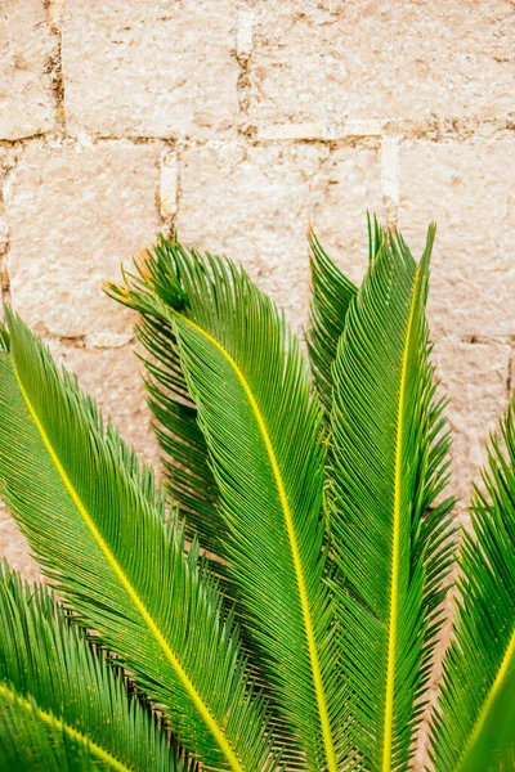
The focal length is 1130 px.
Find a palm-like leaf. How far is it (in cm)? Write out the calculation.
Position in the image: (389, 505)
Edge pixels: (385, 771), (389, 238)
Size in pixels = sqrt((389 - 385)**2 + (771 - 238)**2) = 533 px
True size ~ 69.7 cm
Distance from the camera = focal length * true size / size in pixels = 1130 * 69.7 / 533 = 147.8 cm
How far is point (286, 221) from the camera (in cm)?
170.2
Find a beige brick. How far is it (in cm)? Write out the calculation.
Position in the image: (274, 207)
Edge pixels: (179, 210), (372, 200)
Size in pixels = sqrt((372 - 179)**2 + (210 - 200)**2) = 193 px
True size ~ 29.1 cm
Distance from the camera = focal length * true size / size in pixels = 1130 * 29.1 / 193 = 170.4 cm
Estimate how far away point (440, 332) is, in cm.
168.5
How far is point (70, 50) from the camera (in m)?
1.732
